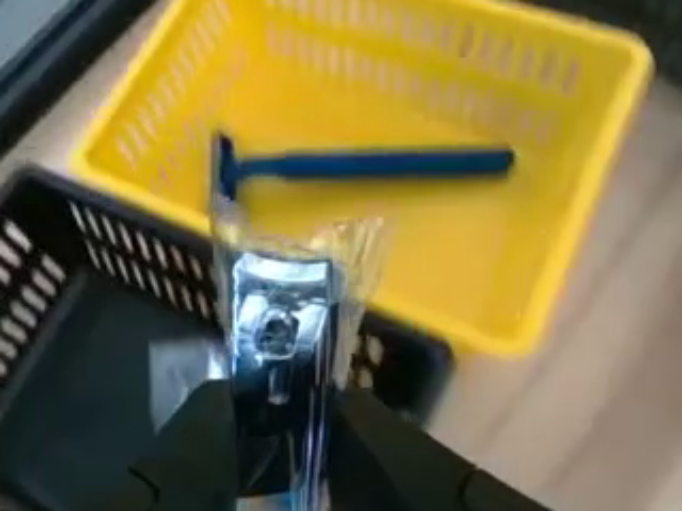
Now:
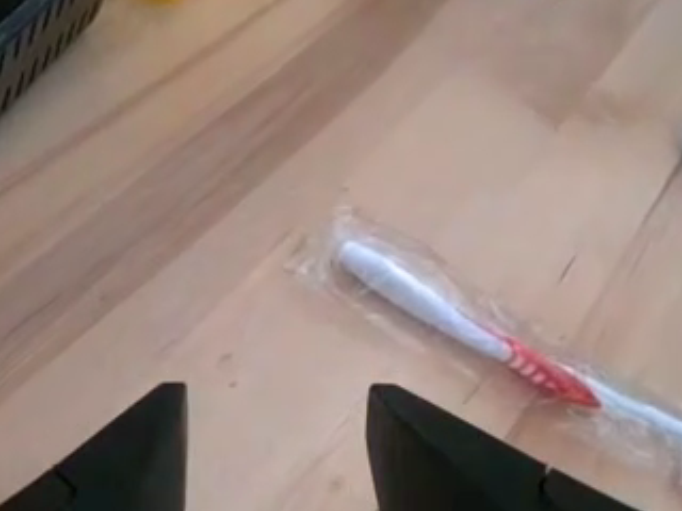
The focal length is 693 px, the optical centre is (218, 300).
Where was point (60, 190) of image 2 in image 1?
out of view
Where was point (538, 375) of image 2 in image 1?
out of view
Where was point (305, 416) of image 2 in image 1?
out of view
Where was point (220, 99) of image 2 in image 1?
[538, 477]
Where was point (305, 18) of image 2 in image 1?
[620, 329]
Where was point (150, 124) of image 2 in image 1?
out of view
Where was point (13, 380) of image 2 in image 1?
out of view
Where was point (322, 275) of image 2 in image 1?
out of view
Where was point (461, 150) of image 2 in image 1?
out of view
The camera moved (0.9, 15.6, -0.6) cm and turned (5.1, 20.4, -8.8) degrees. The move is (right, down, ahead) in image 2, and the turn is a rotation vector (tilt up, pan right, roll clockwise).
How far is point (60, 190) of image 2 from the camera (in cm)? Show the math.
Same point in image 1: out of view, so can't triangulate
Depth ≈ 20.9 cm
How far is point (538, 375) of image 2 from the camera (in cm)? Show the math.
Same point in image 1: out of view, so can't triangulate
Depth ≈ 21.7 cm
